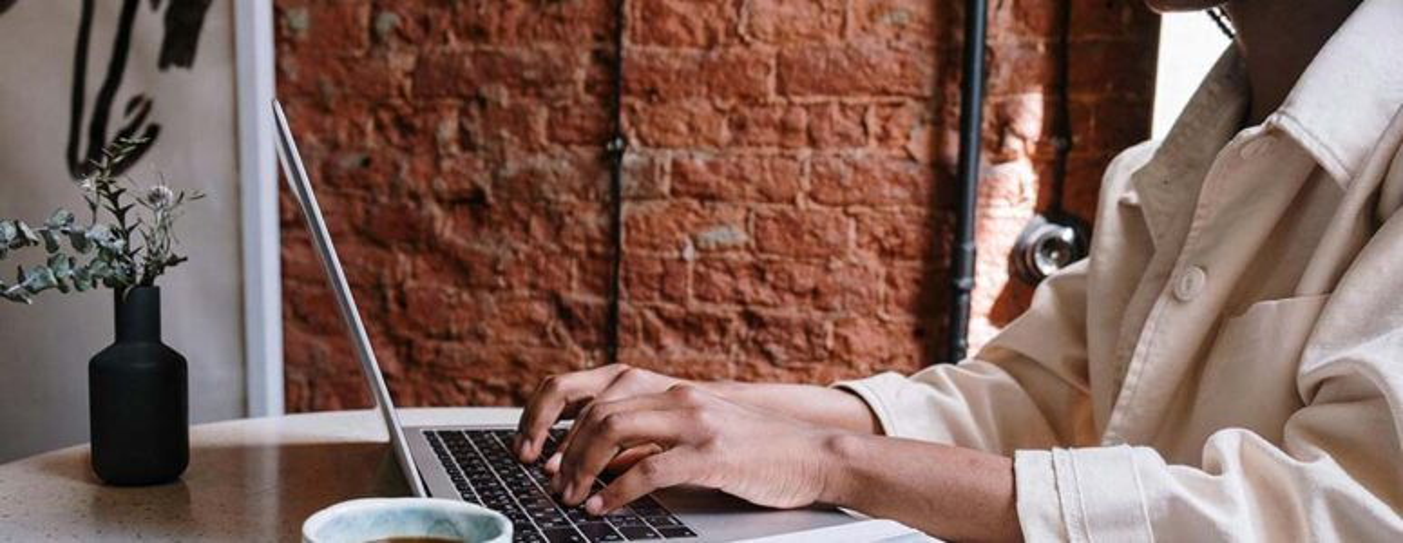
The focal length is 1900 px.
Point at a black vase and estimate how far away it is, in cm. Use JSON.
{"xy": [138, 399], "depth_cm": 105.8}
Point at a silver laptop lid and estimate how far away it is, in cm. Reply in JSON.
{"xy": [343, 295], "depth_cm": 101.1}
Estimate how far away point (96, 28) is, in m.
1.387
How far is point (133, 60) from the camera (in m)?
1.407
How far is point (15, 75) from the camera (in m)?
1.353
